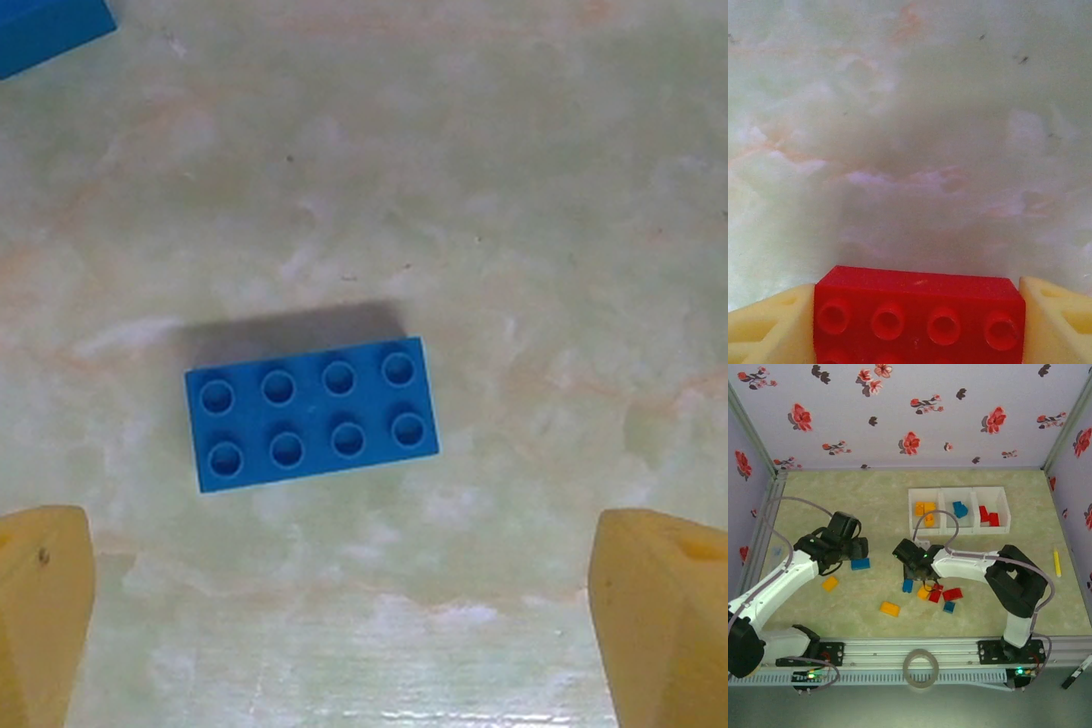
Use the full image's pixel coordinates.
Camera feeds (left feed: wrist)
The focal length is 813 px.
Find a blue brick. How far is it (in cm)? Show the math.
Pixel: (311, 416)
Edges: (191, 433), (433, 393)
Span in the image = sqrt((433 - 191)**2 + (433 - 393)**2) = 245 px
Physical span ~ 6.4 cm
Depth = focal length * physical span / span in the image = 813 * 6.4 / 245 = 21.2 cm
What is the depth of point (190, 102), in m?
0.24
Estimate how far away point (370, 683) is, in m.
0.22
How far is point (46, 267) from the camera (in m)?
0.23
